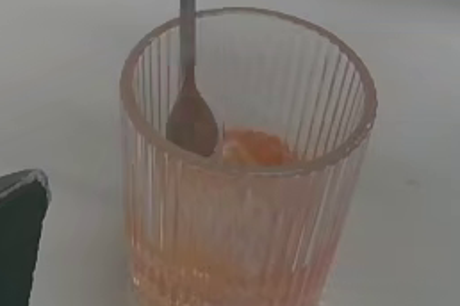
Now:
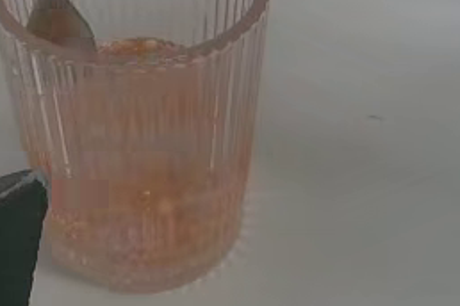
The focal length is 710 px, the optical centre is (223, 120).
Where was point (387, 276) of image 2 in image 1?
out of view
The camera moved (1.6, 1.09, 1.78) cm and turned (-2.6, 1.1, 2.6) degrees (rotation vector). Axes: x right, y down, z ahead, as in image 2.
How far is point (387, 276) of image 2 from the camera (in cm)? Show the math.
Match in image 1: out of view, so can't triangulate
Estimated depth ≈ 22.2 cm
